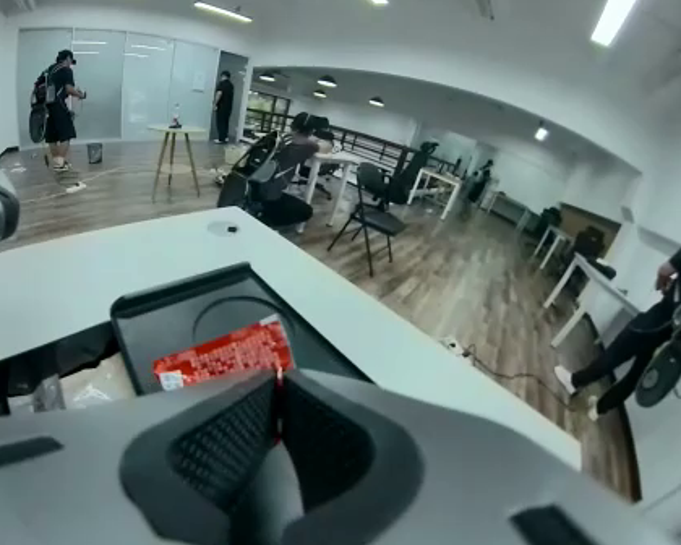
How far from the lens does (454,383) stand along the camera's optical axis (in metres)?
0.317

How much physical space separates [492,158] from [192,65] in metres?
6.830

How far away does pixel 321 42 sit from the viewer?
141.41 inches

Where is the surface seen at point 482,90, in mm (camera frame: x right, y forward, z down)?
(2160, 2864, -2479)

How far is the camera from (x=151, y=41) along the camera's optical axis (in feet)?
8.525

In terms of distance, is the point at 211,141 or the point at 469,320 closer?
the point at 469,320

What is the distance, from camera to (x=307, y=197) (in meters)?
1.991

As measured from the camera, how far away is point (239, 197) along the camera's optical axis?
1625 mm

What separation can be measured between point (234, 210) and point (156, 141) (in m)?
5.355

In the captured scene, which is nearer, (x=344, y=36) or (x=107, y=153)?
(x=107, y=153)

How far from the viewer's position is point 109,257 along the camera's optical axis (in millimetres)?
265

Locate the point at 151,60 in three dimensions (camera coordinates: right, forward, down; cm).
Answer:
(-347.3, 283.4, -417.4)

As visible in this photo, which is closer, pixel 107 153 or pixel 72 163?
pixel 72 163

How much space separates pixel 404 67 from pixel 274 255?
4.448 metres

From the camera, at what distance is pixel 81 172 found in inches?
71.28

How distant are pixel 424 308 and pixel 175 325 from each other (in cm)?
190.6

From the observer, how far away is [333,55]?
143.09 inches

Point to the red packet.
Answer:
(222, 356)
